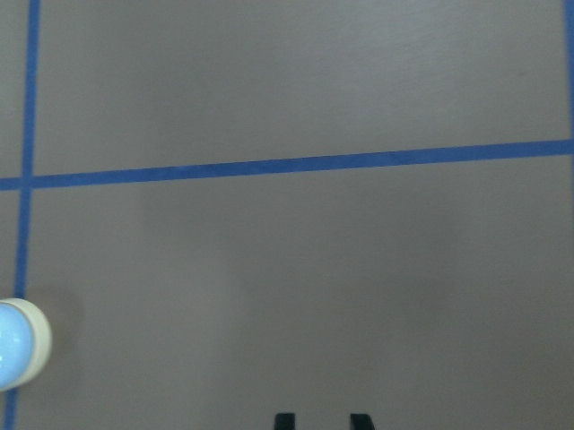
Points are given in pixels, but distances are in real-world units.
[INFO] distance the point at column 67, row 302 to the point at column 24, row 25: 24 cm.
[INFO] camera-to-point at column 415, row 98 distance: 31 cm.
[INFO] true distance the point at column 246, row 84 to the point at column 32, row 74: 19 cm.
[INFO] distance camera to the point at column 553, row 183: 29 cm.
[INFO] Distance (the point at column 127, row 118, the point at column 415, row 98): 23 cm.
[INFO] the point at column 67, row 302 camera distance: 34 cm.
[INFO] the point at column 24, row 25 depth: 36 cm.
